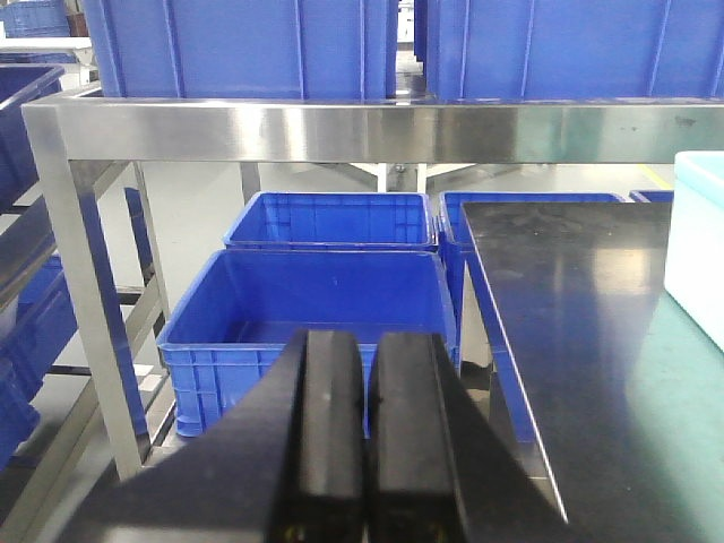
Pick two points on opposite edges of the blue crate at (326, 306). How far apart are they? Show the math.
Physical size: about 49.0 cm
Opposite edges: (164, 357), (442, 270)
Size in the image = sqrt((442 - 164)^2 + (357 - 270)^2) = 291 px
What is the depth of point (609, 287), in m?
0.426
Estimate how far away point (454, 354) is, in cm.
81.5
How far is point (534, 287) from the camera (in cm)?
43.1
